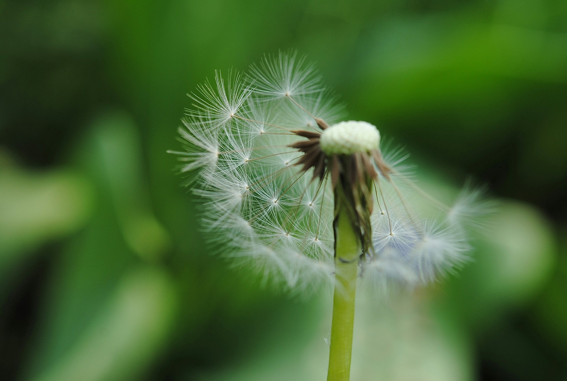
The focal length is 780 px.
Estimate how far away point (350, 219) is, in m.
0.08
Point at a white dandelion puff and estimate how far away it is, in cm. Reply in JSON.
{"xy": [311, 183], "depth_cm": 10.4}
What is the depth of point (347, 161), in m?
0.09
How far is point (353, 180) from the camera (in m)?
0.08
